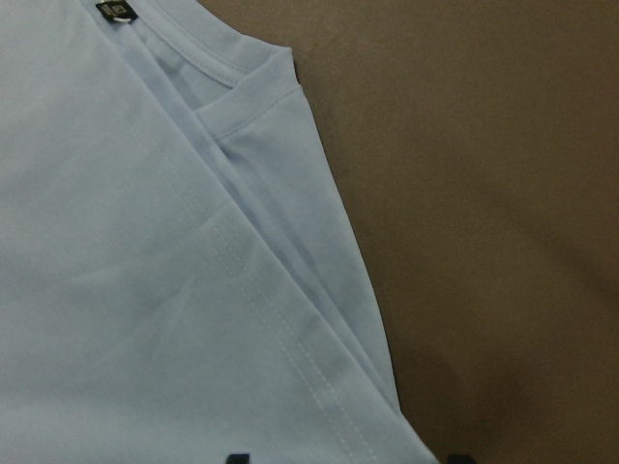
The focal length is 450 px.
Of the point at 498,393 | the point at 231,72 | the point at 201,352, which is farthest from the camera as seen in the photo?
the point at 231,72

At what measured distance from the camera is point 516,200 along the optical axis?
16.7 centimetres

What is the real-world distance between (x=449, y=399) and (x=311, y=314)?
5.8 cm

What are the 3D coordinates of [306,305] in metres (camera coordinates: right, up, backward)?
(-0.002, -0.030, -0.177)

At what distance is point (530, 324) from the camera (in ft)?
0.521

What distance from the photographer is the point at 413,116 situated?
181mm

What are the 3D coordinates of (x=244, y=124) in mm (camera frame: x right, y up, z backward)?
(-29, 47, -197)

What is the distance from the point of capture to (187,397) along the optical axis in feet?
0.592

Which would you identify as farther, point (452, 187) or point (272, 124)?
point (272, 124)

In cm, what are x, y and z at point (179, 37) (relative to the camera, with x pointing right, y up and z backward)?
(-6.3, 9.3, -21.4)

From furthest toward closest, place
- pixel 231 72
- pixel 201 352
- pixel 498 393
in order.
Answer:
pixel 231 72
pixel 201 352
pixel 498 393

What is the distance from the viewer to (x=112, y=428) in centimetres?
18.5

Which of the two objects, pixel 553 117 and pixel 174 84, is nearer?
pixel 553 117

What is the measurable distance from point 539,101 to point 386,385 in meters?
0.122

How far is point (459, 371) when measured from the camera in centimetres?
16.1

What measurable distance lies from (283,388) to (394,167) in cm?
9.7

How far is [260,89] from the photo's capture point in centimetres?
19.8

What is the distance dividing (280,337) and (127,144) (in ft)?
0.381

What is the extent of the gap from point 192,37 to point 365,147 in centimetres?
10.1

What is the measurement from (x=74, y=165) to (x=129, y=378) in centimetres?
10.4

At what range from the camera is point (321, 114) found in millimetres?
191

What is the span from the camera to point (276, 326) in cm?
17.8
